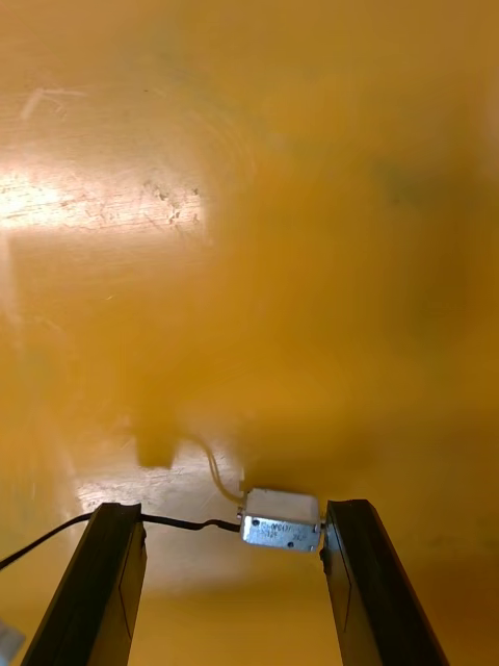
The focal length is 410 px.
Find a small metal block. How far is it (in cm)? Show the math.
Pixel: (272, 518)
Opposite edges: (242, 515), (319, 525)
Size in the image = √((319 − 242)² + (525 − 515)²) = 78 px
Actual size ≈ 2.0 cm
Depth = focal length × actual size ÷ size in the image = 410 × 2.0 ÷ 78 = 10.5 cm
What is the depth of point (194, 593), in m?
0.13
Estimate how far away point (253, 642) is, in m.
0.14
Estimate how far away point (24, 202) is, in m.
0.09
